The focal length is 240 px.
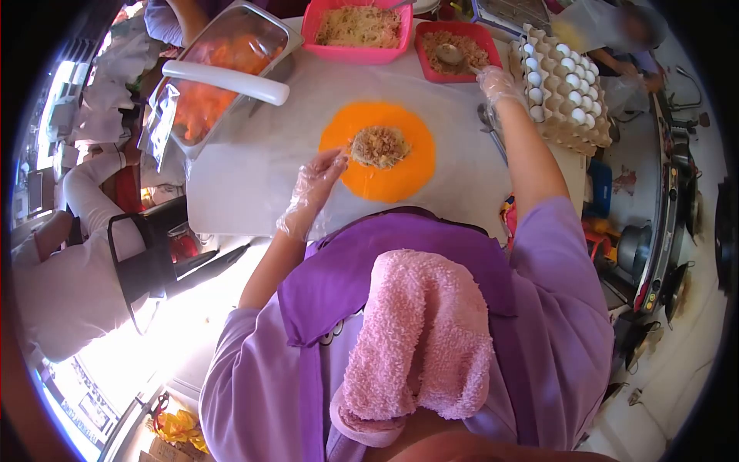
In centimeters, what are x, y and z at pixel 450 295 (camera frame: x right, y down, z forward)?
(4.0, 3.0, 11.6)

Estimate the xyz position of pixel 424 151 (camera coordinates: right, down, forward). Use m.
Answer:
(0.115, -0.194, 0.503)

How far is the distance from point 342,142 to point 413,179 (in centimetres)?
17.9

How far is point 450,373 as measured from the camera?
4.29 inches

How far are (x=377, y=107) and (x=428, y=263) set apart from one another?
1.530ft

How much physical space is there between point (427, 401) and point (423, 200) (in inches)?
18.39

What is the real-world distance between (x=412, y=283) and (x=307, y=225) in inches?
11.16

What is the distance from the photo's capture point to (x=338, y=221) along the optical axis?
1.733 ft

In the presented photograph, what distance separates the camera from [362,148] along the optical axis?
467 mm

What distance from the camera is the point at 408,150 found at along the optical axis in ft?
1.607

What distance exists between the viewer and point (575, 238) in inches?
8.07

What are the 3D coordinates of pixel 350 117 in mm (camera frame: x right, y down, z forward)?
(-53, -266, 478)

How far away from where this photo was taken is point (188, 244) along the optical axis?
114.8 cm

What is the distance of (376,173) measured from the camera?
1.674 feet

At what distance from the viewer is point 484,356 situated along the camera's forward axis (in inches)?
4.27

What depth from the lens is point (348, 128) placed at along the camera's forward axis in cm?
48.4

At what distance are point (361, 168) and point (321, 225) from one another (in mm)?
164

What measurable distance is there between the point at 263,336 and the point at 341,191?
37.9 centimetres
